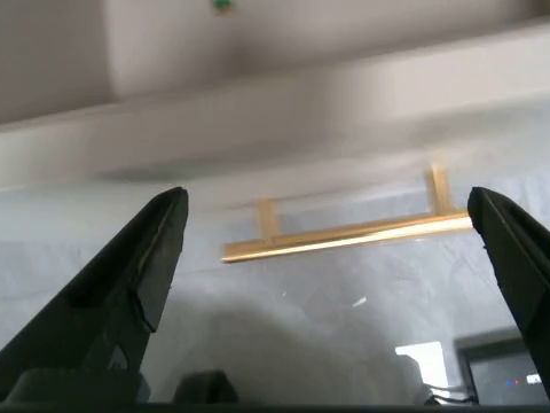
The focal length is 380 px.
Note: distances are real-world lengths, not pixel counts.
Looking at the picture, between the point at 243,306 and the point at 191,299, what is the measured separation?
0.314ft

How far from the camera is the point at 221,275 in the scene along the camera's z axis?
68.0 cm

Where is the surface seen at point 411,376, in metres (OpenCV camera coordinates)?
(0.243, 0.303, 0.642)

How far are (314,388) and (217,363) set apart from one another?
0.182 meters

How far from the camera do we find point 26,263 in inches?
31.69

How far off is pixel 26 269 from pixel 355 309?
0.676 m

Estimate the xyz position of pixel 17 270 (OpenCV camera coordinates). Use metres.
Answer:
(-0.535, 0.133, 0.809)

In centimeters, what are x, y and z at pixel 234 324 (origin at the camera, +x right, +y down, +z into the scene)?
(-7.3, 21.1, 67.3)

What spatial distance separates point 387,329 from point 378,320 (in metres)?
0.023

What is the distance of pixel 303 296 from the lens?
0.652 m

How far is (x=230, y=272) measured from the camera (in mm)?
671

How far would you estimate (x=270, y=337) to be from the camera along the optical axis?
26.07 inches

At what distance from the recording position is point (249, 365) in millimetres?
675

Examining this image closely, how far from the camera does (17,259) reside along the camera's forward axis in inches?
31.92

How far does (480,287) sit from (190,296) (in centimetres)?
50.6

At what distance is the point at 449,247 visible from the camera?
60.9cm

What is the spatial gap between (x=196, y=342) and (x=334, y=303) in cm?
26.0

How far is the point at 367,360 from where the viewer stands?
0.646 metres
